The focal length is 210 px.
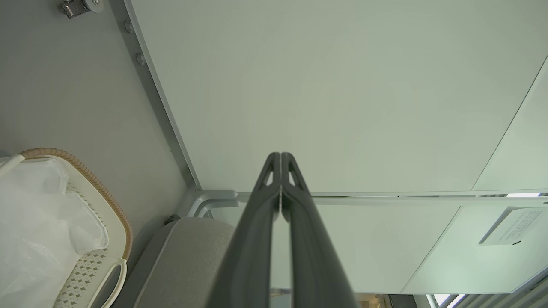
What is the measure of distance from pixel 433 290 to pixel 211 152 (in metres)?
1.64

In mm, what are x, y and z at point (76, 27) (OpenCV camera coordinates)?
(-463, -277, 457)

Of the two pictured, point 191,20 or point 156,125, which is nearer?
point 191,20

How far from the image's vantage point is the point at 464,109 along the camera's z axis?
606mm

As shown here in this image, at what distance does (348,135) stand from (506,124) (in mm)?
487

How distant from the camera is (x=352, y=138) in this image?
71.4 cm

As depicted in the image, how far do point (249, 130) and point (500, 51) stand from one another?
0.73 m

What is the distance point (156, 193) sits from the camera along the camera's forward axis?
2.439 feet

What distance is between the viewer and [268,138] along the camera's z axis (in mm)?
745

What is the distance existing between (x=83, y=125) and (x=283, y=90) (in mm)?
519

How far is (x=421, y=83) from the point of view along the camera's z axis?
577 mm

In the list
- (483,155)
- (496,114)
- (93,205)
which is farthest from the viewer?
(483,155)

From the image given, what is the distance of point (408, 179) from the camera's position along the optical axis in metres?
0.80

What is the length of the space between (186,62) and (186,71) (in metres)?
0.03

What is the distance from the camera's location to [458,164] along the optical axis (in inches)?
28.89

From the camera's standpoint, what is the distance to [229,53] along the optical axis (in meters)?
0.58

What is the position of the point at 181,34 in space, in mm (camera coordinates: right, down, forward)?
(-255, -308, 562)

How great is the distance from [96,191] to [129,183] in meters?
0.27

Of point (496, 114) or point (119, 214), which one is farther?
point (496, 114)

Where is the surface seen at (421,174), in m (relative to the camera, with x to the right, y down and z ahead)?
(0.552, 0.106, 0.778)

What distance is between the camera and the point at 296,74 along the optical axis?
0.60 meters

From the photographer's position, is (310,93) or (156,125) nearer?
(310,93)

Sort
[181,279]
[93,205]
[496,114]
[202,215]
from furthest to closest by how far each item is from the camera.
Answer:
[202,215], [496,114], [181,279], [93,205]
